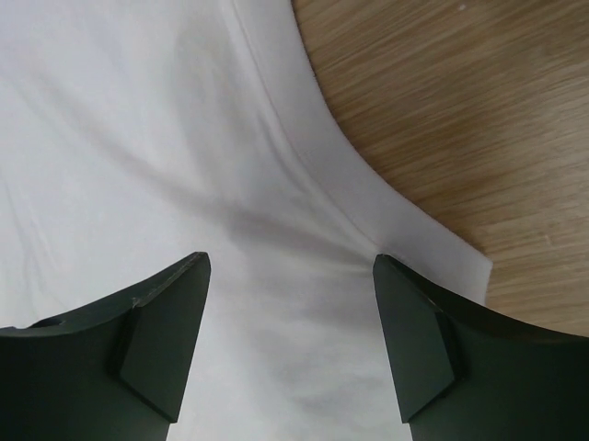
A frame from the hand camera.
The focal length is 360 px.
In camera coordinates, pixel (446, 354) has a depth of 8.0cm.
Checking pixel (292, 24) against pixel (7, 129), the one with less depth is pixel (292, 24).
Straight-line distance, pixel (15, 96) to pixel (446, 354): 26.7cm.
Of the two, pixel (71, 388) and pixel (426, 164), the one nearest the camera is pixel (71, 388).
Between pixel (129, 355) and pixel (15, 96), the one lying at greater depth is pixel (15, 96).
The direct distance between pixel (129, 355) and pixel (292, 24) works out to 12.5cm.
